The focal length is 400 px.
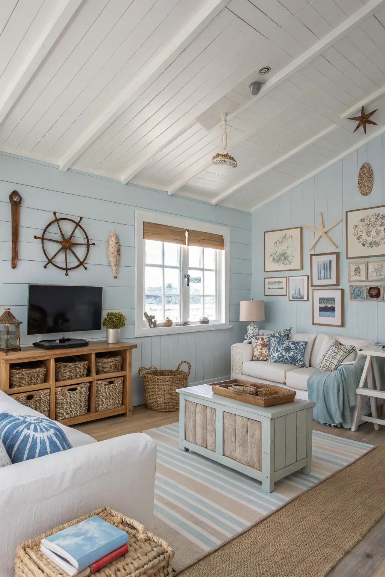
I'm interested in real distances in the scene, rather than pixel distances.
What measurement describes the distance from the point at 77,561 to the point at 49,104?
10.4 ft

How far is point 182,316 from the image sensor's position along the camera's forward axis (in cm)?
515

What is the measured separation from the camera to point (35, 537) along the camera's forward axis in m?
1.23

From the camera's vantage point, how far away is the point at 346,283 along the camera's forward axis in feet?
16.2

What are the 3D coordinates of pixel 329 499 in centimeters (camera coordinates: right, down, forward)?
(83, 128, 243)

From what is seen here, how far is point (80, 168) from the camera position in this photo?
411 cm

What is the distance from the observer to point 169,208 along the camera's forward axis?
498cm

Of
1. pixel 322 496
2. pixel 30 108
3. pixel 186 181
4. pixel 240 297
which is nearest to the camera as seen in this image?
pixel 322 496

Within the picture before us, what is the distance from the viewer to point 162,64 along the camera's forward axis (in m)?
2.90

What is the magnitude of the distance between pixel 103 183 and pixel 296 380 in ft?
9.69

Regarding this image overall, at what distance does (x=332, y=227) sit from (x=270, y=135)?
4.79 ft

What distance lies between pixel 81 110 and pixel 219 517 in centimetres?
315

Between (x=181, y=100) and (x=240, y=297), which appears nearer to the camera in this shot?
(x=181, y=100)

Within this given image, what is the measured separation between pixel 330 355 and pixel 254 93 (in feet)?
8.67

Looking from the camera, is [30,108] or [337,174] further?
[337,174]

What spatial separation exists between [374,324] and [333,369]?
3.37 ft

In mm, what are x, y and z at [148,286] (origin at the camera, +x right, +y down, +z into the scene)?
(-529, -25, 4797)

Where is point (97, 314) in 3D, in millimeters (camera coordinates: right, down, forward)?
(-977, 269, 4125)

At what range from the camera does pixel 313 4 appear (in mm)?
2828

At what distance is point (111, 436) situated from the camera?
3.52 metres

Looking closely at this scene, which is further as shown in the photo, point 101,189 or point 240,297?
point 240,297

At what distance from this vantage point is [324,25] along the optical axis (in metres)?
3.05

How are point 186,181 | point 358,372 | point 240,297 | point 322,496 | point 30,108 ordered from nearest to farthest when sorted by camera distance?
1. point 322,496
2. point 30,108
3. point 358,372
4. point 186,181
5. point 240,297
